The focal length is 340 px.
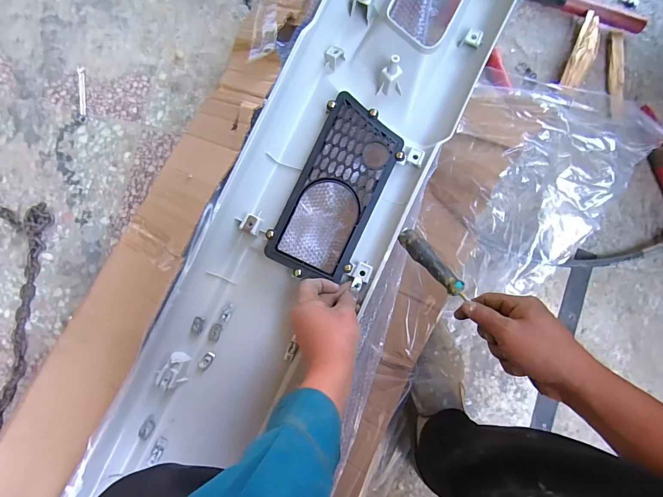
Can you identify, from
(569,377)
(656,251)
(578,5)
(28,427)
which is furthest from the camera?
(578,5)

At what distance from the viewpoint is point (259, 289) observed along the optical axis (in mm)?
543

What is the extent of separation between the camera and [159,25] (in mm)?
674

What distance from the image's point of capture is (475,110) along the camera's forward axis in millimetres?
563

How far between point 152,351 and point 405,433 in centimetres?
41.1

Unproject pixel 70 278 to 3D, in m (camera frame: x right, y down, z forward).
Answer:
(-0.457, 0.052, 0.602)

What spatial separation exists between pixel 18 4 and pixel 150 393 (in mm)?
790

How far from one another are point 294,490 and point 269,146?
43.7 cm

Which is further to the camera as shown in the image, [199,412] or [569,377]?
[199,412]

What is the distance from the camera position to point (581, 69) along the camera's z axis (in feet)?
2.150

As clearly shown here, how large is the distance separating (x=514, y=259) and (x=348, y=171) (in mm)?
316

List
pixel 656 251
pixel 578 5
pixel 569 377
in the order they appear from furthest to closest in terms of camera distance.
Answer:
pixel 578 5 > pixel 656 251 > pixel 569 377

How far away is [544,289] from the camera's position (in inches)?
24.48

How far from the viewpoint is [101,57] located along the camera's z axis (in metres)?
0.659

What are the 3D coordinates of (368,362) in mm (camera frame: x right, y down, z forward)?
(56, 171, 519)

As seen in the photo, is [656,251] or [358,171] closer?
[358,171]

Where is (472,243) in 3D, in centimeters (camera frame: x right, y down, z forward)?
(21.5, -0.7, 52.2)

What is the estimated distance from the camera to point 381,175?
51.3 cm

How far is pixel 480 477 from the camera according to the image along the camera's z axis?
1.231 feet

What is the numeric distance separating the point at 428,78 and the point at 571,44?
370 mm

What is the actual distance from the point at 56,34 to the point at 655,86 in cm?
119.0

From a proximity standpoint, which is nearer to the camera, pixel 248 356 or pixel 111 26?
pixel 248 356

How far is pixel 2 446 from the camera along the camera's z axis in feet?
1.465
